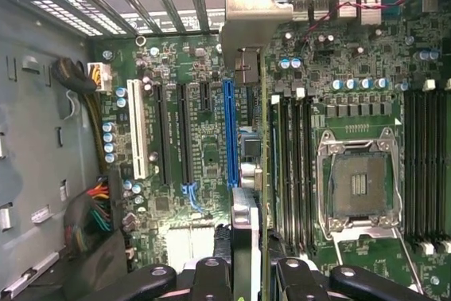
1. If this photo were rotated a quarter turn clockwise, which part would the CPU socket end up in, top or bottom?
bottom
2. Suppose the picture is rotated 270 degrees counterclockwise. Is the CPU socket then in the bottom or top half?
bottom
